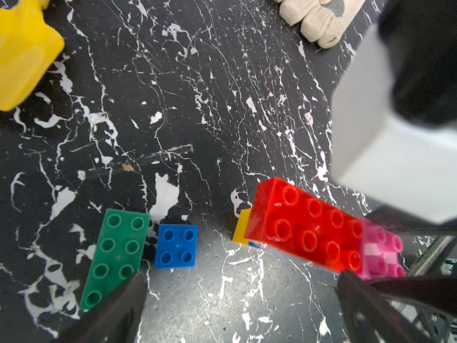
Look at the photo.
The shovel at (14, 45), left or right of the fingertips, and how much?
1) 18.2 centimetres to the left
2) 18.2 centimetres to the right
1) 18.2 centimetres to the left
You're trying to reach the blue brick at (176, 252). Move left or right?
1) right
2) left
2) left
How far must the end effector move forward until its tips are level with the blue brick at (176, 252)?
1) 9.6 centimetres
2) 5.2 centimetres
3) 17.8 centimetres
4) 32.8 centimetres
2) 5.2 centimetres
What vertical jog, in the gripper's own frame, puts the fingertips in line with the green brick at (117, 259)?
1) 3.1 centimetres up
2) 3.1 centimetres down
2) 3.1 centimetres down
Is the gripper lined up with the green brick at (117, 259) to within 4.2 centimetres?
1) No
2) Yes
1) No
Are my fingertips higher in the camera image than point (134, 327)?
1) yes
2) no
1) yes
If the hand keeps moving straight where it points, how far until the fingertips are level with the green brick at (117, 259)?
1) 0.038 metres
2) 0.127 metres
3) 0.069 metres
1) 0.038 metres
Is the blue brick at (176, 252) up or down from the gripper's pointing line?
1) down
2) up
1) down
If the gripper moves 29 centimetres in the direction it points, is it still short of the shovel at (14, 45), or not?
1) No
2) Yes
1) No
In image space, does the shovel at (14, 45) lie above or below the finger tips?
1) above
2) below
1) above
